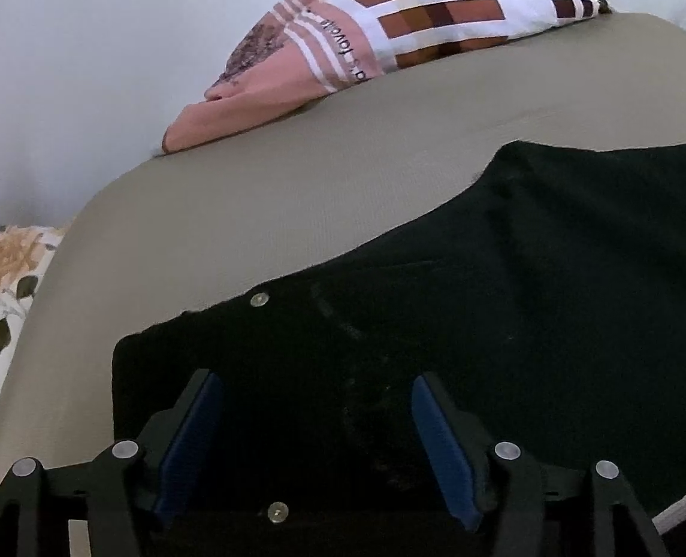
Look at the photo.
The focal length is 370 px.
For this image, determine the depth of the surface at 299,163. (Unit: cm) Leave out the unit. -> 36.0
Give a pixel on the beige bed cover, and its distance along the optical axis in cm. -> 313,156, 35.7 cm
